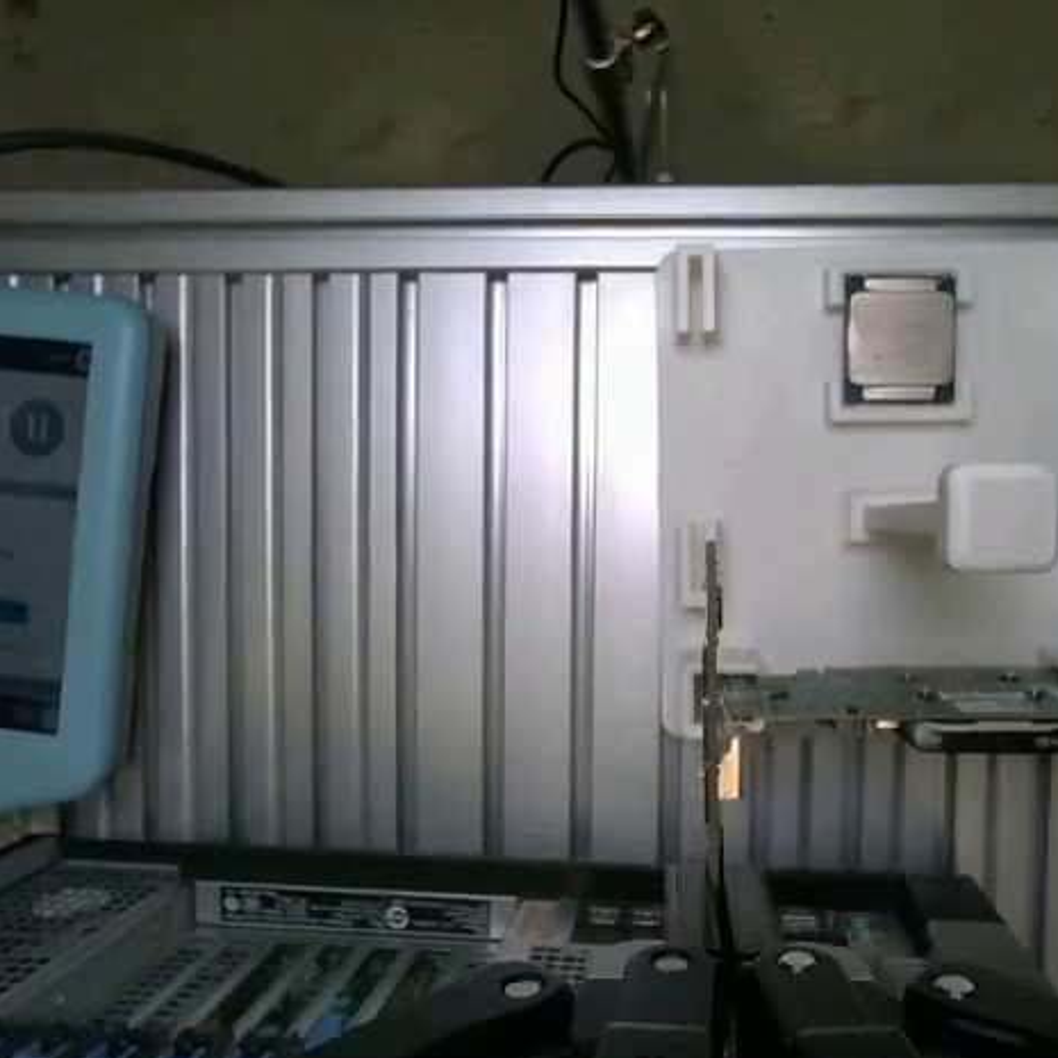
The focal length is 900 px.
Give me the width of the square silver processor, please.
4.2 cm, roughly.
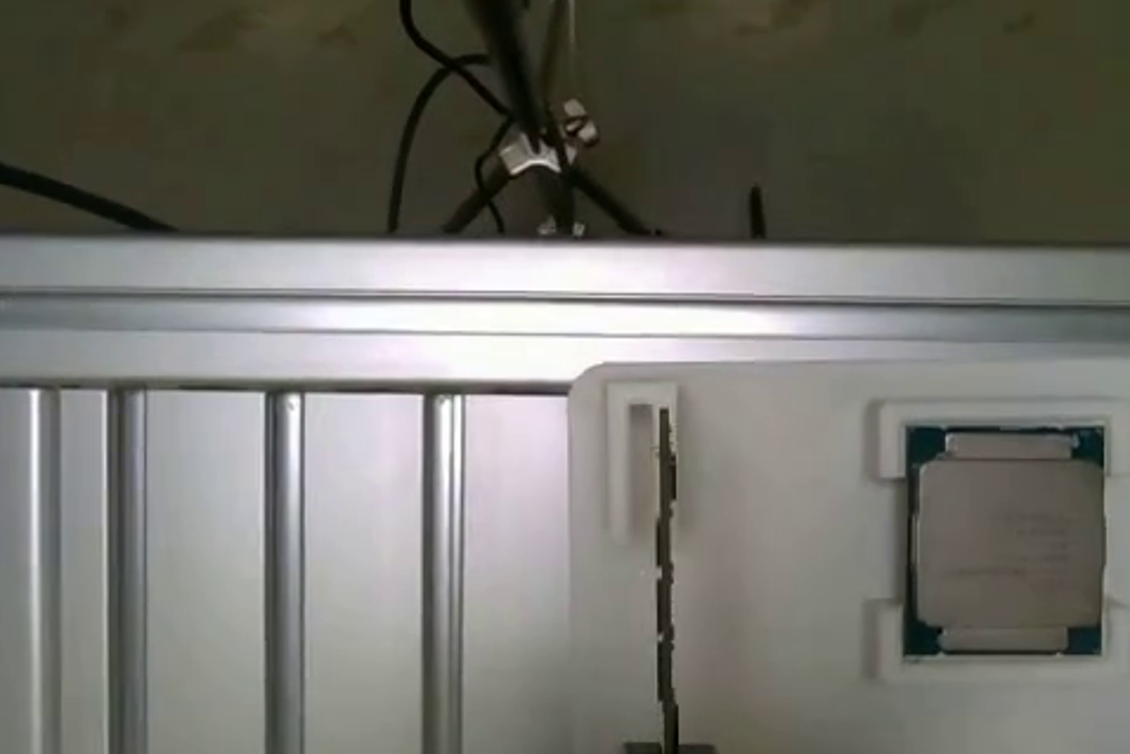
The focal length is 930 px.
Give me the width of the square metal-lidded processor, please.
4.3 cm, roughly.
